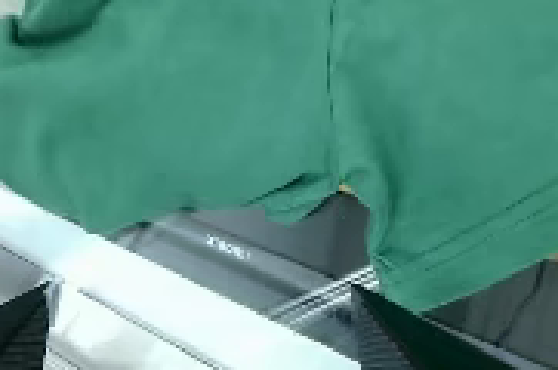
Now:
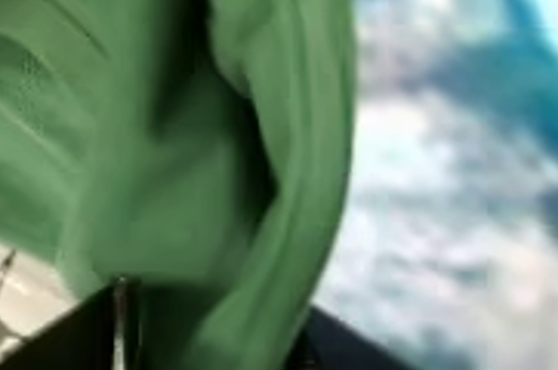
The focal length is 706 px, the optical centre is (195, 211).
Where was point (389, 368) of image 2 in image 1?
on the gripper
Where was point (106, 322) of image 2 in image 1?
on the gripper
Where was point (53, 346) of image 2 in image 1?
on the gripper
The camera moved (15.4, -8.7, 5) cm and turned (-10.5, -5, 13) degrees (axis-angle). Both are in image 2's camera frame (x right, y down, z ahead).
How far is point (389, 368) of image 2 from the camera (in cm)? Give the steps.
Match in image 1: it moves with the camera, so can't triangulate
Estimated depth ≈ 12.3 cm
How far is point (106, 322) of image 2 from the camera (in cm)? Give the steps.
Match in image 1: it moves with the camera, so can't triangulate
Estimated depth ≈ 14.3 cm
